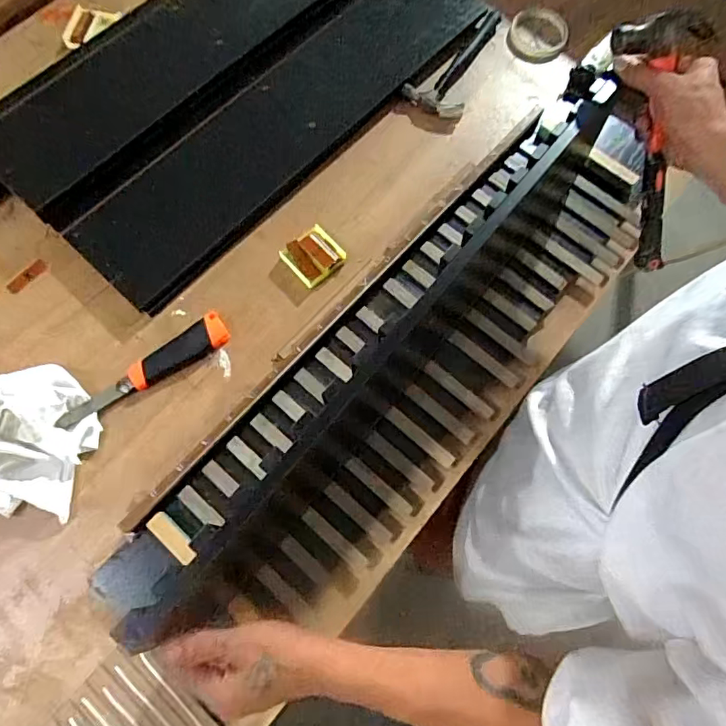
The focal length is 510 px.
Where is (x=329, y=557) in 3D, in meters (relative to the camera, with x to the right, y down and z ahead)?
(-0.036, 0.209, 0.542)

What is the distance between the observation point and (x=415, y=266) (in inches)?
26.00

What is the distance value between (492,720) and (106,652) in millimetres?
398

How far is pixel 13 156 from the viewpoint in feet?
2.328

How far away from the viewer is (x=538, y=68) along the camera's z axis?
794 millimetres

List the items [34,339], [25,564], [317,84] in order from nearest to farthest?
1. [25,564]
2. [34,339]
3. [317,84]

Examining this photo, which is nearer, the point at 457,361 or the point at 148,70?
the point at 457,361

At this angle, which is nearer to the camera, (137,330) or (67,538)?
(67,538)

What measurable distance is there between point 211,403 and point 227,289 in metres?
0.158

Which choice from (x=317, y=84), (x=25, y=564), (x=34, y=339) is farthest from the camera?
(x=317, y=84)

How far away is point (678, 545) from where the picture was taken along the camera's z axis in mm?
246

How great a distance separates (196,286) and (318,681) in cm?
47.7

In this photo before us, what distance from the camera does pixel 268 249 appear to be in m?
0.683

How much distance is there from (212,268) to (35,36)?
476 mm

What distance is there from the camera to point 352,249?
0.681 m

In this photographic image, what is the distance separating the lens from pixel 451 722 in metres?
0.360

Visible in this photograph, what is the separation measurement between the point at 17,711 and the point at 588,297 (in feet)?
2.576

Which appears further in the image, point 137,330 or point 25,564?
point 137,330

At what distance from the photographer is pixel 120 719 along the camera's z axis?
1.651 ft

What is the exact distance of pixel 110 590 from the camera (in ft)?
1.757

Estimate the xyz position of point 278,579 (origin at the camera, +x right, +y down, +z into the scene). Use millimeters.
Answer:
(-88, 226, 528)

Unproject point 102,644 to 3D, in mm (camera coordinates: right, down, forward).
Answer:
(-271, 293, 526)

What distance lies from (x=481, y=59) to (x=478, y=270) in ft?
1.269
